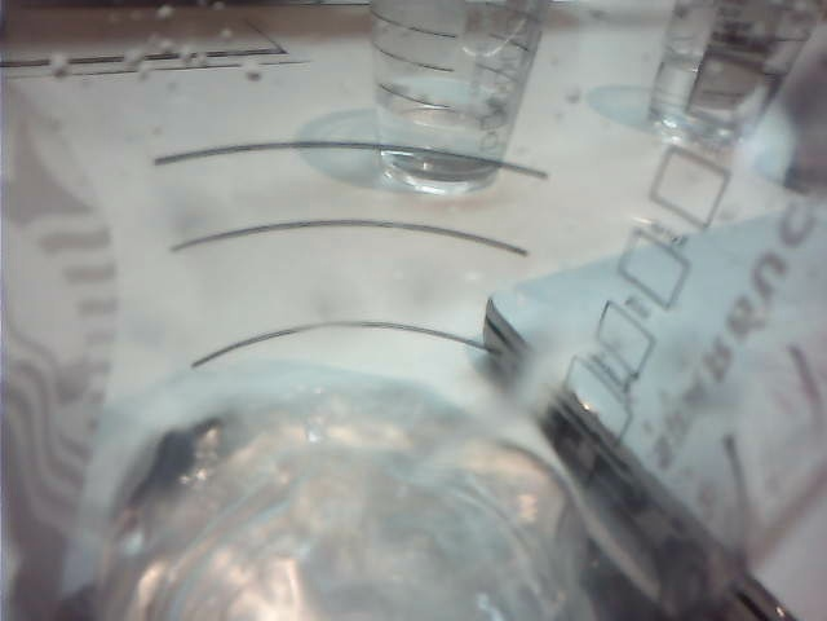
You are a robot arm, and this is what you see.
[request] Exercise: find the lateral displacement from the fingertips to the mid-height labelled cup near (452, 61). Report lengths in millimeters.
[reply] 19 millimetres to the right to line up with the mid-height labelled cup near (452, 61).
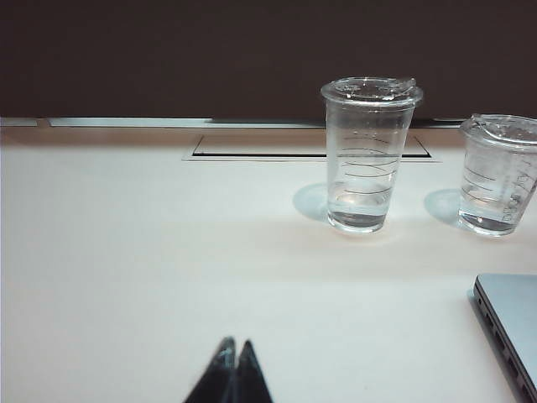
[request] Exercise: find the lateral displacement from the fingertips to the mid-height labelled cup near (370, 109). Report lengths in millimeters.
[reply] 90 millimetres to the right to line up with the mid-height labelled cup near (370, 109).
